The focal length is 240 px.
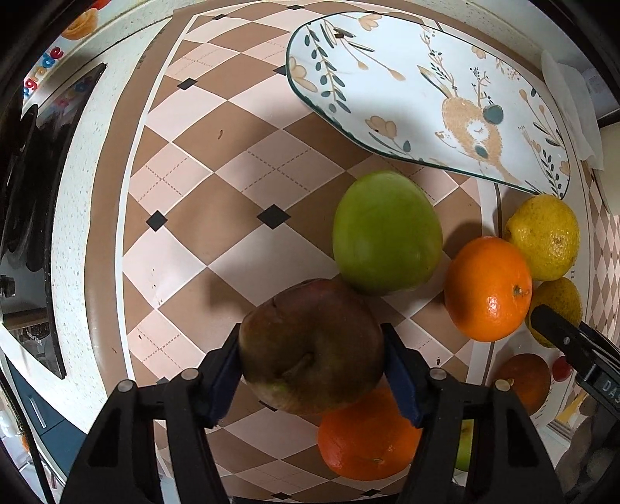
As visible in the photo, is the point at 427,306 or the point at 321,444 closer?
the point at 321,444

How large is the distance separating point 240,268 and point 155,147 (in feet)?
0.385

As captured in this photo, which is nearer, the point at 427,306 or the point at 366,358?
the point at 366,358

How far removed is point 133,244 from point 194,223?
56 mm

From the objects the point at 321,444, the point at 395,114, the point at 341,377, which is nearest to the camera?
the point at 341,377

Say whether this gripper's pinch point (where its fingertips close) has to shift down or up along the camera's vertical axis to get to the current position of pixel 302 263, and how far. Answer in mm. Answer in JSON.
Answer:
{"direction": "up", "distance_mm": 34}

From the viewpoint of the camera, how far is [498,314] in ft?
0.305

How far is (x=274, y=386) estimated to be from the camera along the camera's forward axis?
0.284 ft

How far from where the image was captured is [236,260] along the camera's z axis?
0.450 ft

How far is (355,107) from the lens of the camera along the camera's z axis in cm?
12.8

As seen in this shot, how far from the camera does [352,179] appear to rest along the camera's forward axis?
0.138 metres

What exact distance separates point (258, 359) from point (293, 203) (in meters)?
0.089

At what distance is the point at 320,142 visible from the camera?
0.451ft

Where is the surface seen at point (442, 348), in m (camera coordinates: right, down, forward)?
(0.091, 0.059, 0.139)

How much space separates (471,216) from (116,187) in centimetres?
27.1

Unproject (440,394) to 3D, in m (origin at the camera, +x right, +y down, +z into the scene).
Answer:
(0.042, 0.043, 0.061)

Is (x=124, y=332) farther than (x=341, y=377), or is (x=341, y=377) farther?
(x=124, y=332)

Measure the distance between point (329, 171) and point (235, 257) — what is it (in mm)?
78

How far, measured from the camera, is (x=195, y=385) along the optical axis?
0.222 feet

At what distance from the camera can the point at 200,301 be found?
0.449 feet

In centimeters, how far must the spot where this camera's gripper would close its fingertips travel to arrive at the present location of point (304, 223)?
5.9

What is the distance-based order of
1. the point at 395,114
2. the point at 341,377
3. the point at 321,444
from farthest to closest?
the point at 395,114, the point at 321,444, the point at 341,377

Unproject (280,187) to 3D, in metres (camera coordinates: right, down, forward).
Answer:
(-0.019, -0.045, 0.137)

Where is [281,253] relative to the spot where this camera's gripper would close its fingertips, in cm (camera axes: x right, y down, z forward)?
(-1.7, -4.1, 0.7)

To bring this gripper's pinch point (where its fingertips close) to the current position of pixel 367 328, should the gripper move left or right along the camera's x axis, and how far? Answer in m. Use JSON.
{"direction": "right", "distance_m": 0.023}

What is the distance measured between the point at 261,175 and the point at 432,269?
0.359 ft

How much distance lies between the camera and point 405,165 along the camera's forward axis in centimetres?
13.8
